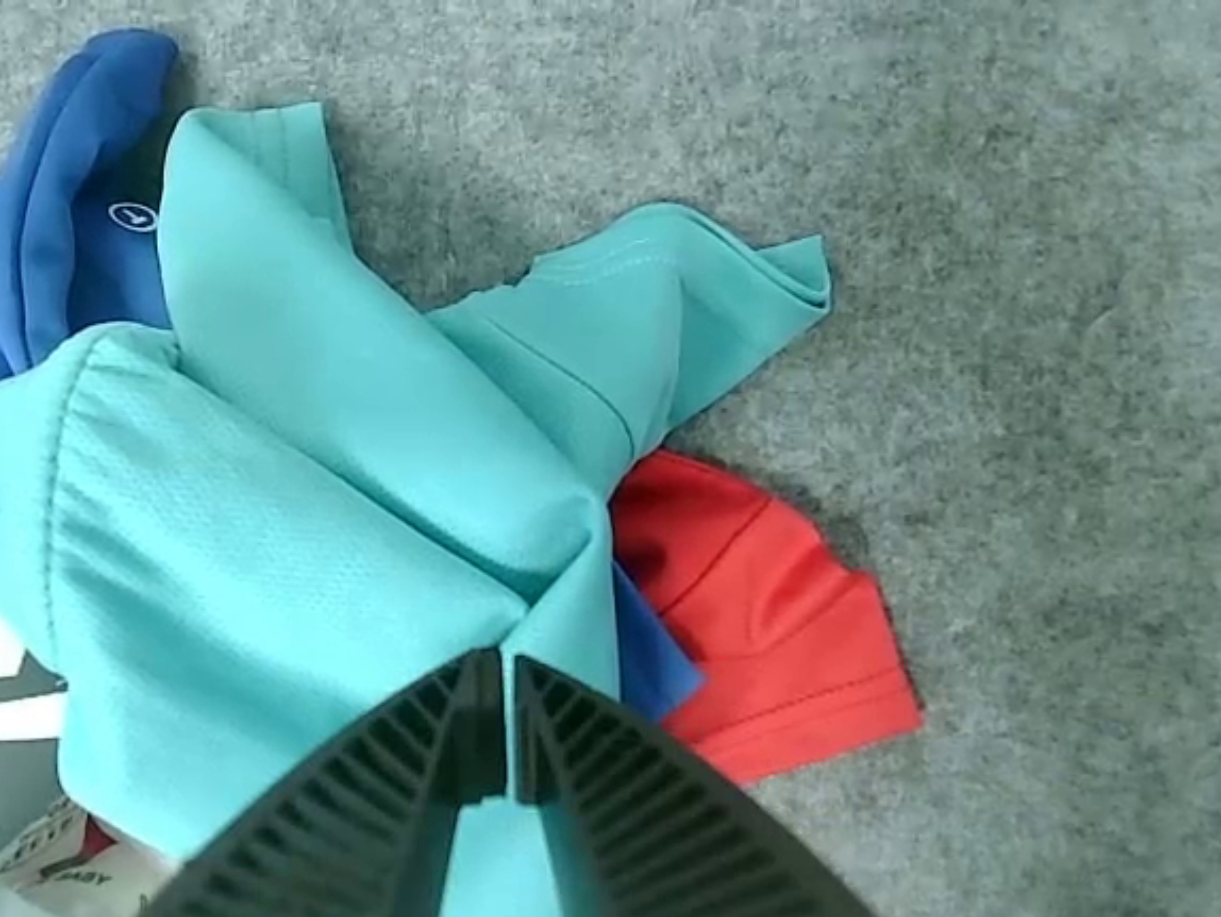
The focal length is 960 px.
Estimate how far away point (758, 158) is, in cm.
25.2
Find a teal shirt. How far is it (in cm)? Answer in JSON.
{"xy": [409, 469], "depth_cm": 17.0}
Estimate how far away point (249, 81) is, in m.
0.266
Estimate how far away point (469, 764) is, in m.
0.114
